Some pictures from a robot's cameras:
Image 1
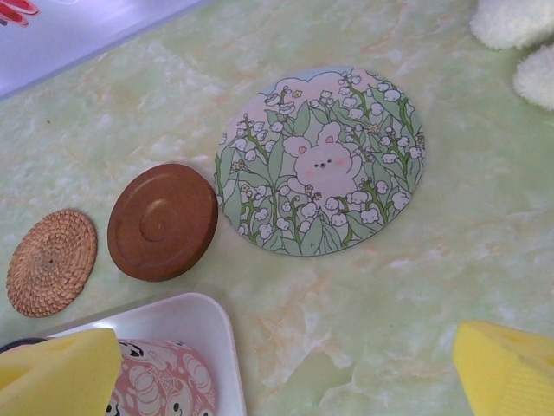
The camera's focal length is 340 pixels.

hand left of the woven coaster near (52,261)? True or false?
False
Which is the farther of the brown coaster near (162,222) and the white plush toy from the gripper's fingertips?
white plush toy
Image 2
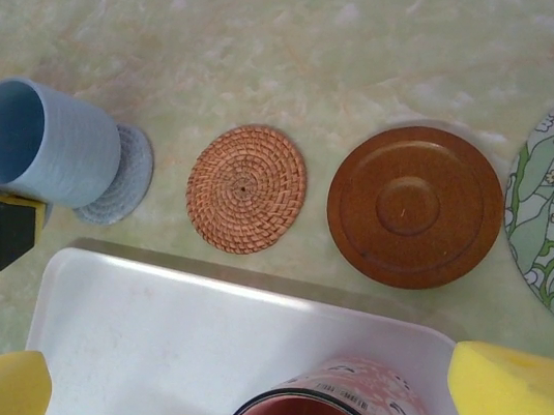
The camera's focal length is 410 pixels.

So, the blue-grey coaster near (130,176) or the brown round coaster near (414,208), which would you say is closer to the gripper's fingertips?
brown round coaster
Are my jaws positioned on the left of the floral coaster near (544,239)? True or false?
True
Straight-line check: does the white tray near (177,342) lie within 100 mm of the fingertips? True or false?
False
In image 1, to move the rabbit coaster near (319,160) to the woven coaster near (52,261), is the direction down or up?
down
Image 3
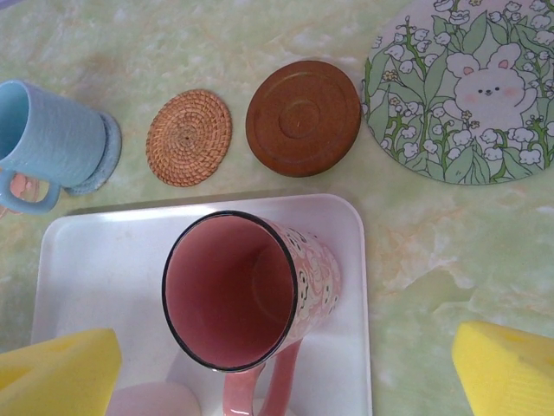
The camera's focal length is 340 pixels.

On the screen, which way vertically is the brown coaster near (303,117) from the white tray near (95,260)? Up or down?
up
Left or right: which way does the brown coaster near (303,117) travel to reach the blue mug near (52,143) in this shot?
left
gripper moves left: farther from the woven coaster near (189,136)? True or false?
False
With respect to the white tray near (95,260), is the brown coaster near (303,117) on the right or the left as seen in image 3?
right
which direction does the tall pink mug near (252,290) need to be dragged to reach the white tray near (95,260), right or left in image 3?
left
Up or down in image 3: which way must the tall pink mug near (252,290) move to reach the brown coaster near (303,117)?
up
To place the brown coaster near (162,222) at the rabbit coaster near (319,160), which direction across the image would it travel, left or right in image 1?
right
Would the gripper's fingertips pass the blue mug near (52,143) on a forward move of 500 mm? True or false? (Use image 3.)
True
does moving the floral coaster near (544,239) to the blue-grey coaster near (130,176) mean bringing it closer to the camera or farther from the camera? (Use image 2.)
farther
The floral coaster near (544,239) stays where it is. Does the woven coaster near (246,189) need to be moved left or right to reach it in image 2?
right
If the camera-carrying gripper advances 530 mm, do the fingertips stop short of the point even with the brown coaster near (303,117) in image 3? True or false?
False
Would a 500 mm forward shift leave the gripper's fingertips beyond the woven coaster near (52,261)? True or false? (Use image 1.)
True
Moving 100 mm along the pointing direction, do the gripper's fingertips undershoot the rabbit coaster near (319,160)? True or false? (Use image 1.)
True
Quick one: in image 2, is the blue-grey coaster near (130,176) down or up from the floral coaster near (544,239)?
up
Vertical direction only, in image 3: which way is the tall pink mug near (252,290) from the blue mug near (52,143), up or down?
down
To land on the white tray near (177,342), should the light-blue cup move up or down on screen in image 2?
down
